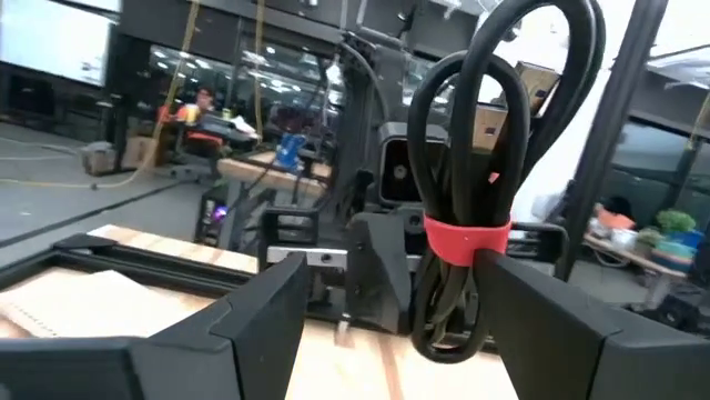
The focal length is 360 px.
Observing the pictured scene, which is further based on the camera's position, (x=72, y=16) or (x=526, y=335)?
(x=72, y=16)

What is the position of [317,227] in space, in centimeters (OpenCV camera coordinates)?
(-2.5, 1.5, 22.2)

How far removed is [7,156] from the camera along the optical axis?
363.7 cm

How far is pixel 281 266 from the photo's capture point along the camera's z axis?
0.09m

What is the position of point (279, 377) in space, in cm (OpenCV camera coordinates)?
(-1.7, 3.8, 7.8)

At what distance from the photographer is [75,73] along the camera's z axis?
13.223 ft

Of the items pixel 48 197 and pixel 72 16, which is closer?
pixel 48 197

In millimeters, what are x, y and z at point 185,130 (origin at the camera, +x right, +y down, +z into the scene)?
(-1815, -765, 3755)

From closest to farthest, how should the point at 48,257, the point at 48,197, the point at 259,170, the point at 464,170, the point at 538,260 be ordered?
the point at 464,170
the point at 538,260
the point at 48,257
the point at 259,170
the point at 48,197

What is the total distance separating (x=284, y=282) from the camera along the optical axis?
0.08 meters

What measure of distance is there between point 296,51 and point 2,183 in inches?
123.43

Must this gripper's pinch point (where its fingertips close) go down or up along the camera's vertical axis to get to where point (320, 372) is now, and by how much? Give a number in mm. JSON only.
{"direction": "down", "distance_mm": 183}

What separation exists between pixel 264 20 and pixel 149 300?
15.106 ft

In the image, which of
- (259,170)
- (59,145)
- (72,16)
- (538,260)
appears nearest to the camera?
(538,260)

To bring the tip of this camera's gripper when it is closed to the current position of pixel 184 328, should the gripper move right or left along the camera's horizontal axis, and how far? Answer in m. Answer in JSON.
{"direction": "left", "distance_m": 0.040}

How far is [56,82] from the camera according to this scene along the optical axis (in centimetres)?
431.0

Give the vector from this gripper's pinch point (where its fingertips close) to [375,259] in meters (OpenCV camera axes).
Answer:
(-0.002, 0.009, 0.072)

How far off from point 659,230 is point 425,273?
371.0 centimetres

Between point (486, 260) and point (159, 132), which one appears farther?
point (159, 132)

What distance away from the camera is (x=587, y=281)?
3658 millimetres

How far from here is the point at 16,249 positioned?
6.893 ft

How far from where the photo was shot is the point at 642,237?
2.86m

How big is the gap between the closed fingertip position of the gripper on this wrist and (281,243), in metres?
0.12

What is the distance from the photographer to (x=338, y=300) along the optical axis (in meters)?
0.56

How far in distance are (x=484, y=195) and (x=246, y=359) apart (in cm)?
7.7

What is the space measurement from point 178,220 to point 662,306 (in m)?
3.37

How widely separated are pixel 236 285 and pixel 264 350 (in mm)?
533
